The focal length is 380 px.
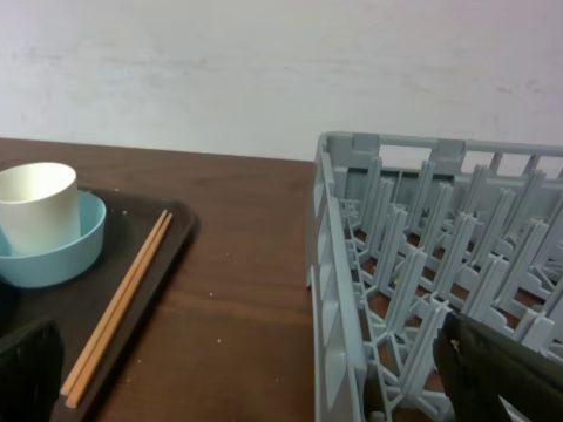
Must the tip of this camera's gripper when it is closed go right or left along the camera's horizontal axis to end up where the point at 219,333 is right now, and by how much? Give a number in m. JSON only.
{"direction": "left", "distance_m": 0.041}

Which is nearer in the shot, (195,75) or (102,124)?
(195,75)

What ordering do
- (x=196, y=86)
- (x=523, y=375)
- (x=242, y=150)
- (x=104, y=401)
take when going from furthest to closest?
1. (x=242, y=150)
2. (x=196, y=86)
3. (x=104, y=401)
4. (x=523, y=375)

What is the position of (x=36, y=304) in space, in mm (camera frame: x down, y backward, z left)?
(80, -306, 210)

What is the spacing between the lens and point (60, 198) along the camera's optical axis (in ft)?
0.991

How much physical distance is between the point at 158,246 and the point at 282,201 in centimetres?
18.1

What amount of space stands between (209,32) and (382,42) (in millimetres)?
241

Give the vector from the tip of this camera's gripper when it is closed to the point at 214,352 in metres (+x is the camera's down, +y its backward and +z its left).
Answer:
(0.075, -0.196, 0.043)

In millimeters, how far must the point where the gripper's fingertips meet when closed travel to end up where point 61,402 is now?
218

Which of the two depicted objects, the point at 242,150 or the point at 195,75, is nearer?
the point at 195,75

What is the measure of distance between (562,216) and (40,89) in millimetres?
717

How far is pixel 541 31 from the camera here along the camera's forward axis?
516 mm

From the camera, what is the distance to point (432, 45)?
1.737 ft

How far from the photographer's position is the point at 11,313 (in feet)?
0.964

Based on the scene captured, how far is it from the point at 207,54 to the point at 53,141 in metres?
0.315

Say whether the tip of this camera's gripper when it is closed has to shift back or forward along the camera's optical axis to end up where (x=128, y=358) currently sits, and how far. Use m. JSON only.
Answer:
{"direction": "forward", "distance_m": 0.182}

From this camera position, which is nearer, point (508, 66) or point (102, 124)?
point (508, 66)

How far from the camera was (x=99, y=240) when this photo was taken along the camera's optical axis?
0.353 meters

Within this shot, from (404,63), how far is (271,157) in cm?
23.3

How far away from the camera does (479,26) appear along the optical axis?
0.516m

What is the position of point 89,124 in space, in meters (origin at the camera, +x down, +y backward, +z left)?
(-0.144, -0.604, 0.321)

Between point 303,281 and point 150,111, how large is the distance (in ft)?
1.280

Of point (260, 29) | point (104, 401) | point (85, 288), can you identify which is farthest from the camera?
point (260, 29)

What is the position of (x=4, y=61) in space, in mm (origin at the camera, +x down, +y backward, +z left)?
(-239, -558, 441)

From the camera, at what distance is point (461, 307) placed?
1.119 feet

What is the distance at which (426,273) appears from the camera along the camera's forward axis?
39.0cm

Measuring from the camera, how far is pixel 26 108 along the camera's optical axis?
1.950ft
